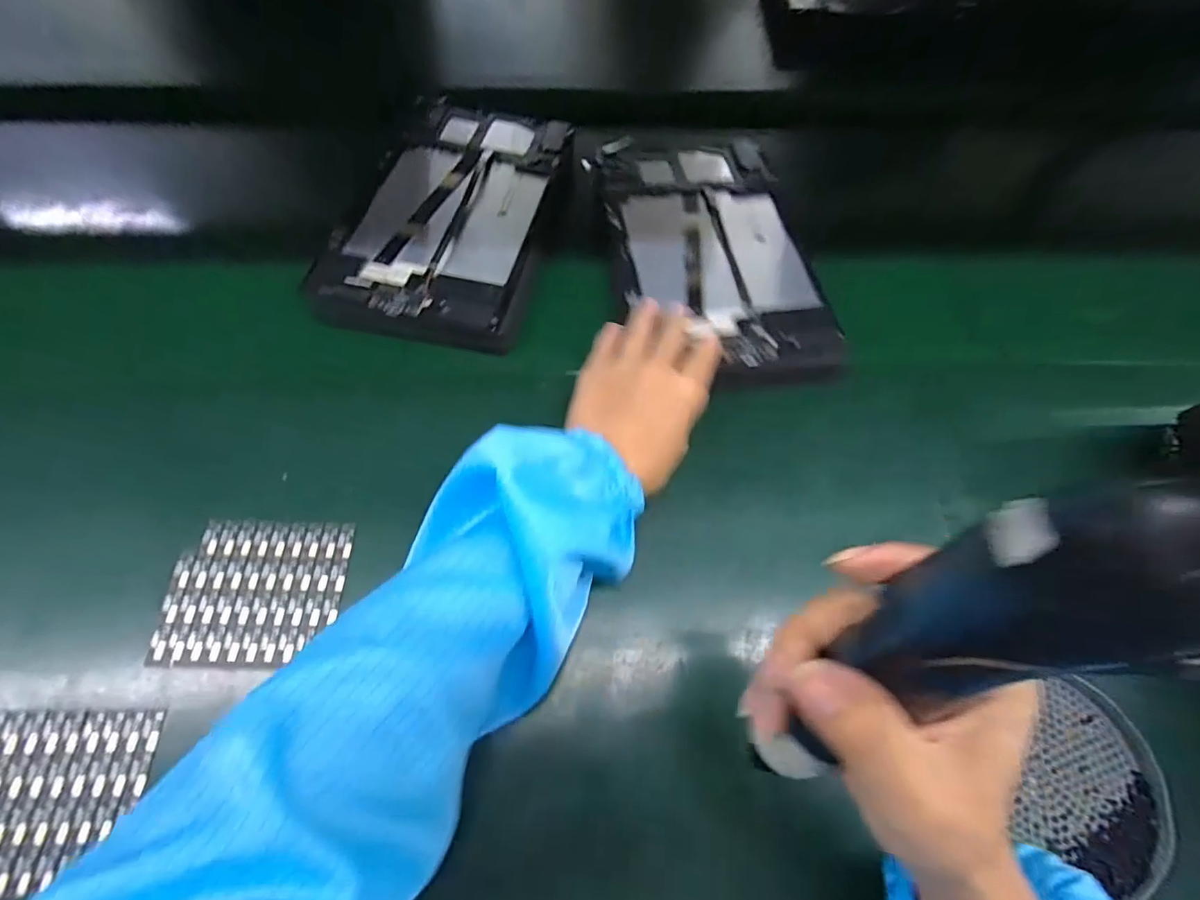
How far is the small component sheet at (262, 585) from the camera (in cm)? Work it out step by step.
Edges: (145, 662), (353, 525)
Real size ≈ 14.6 cm
Apparent size = √((353 - 145)² + (662 - 525)²) = 249 px
Focal length ≈ 550 px
Depth = focal length · real size / apparent size = 550 · 14.6 / 249 = 32.2 cm
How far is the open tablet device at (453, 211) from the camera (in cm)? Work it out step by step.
Edges: (472, 109), (396, 337)
Real size ≈ 19.7 cm
Apparent size = √((472 - 396)² + (337 - 109)²) = 240 px
Depth = focal length · real size / apparent size = 550 · 19.7 / 240 = 45.1 cm
